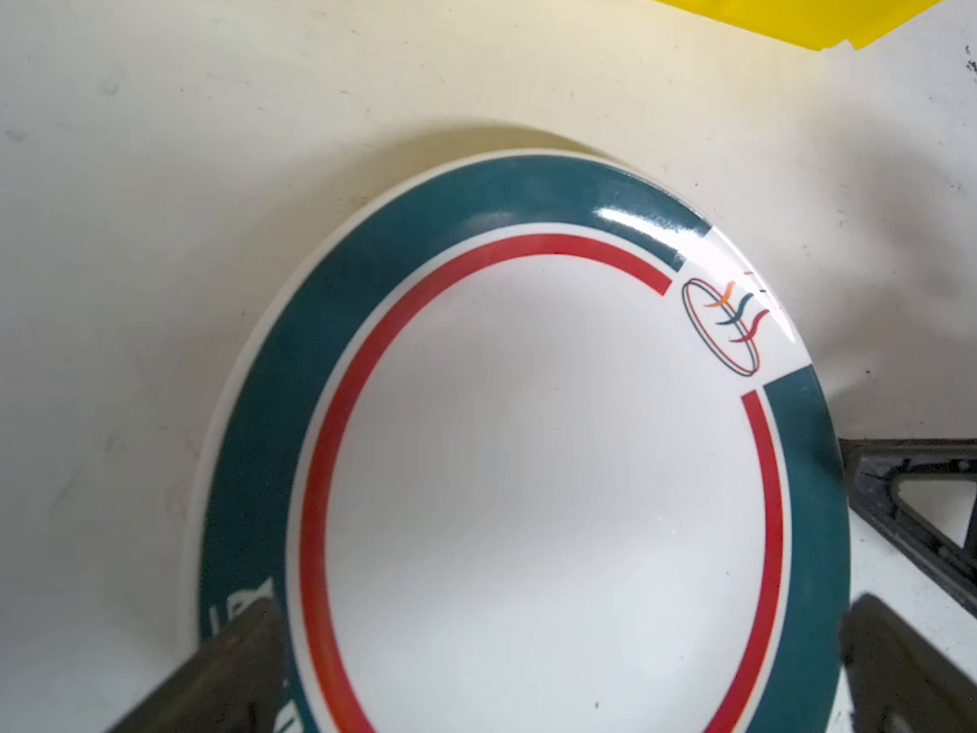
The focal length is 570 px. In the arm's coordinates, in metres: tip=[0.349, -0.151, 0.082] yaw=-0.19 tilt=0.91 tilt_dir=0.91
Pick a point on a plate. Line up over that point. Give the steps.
Plate: pixel (522, 473)
Going straight down, the gripper lands at: (424, 579)
Gap right in the picture ≈ 0.027 m
Gap up in the picture ≈ 0.025 m
Picture right, in the arm's axes = (cos(yaw), sin(yaw)) = (cos(-0.19), sin(-0.19)) = (0.982, -0.189)
Picture up, in the arm's axes = (-sin(yaw), cos(yaw)) = (0.189, 0.982)
Move = gap right * picture right + gap up * picture up = 0.027 * (0.982, -0.189) + 0.025 * (0.189, 0.982) = (0.031, 0.019) m
Target = tip + move = (0.349, -0.151) + (0.031, 0.019) = (0.380, -0.132) m
Length of the move = sqrt(0.031^2 + 0.019^2) = 0.036 m
Already lined up (within 0.02 m)? 0.036 >= 0.02, so no
